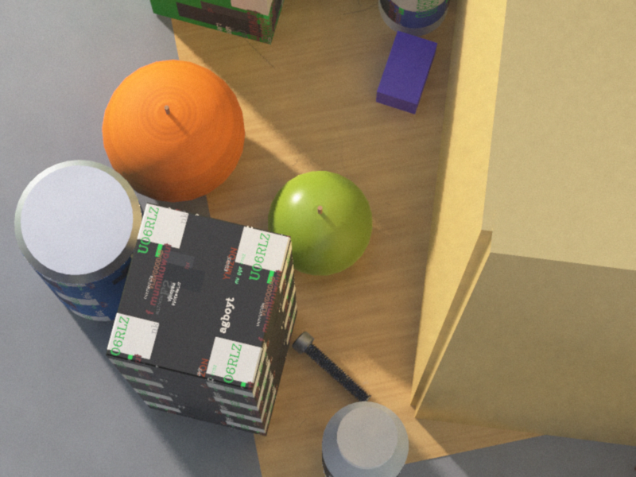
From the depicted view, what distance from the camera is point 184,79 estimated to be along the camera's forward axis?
96.0cm

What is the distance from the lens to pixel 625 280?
1.819 feet

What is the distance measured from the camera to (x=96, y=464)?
0.984m

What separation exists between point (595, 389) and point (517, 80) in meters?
0.275

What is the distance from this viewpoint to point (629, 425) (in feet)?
2.956

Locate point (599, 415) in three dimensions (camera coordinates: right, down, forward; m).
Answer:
(0.143, 0.090, 0.877)

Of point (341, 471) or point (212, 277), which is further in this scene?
point (341, 471)

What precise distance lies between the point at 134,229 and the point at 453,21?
26.4 cm

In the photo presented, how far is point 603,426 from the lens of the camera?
91.8cm

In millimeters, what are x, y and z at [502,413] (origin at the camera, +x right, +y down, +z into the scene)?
(99, 94, 920)

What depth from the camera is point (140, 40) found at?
1039 millimetres

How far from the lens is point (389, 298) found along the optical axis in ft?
3.293

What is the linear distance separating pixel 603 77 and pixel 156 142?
1.430ft

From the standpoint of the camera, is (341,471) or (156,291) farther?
(341,471)

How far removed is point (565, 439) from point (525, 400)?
0.139 metres

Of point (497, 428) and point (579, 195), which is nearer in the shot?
point (579, 195)

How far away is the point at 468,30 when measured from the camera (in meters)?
0.826
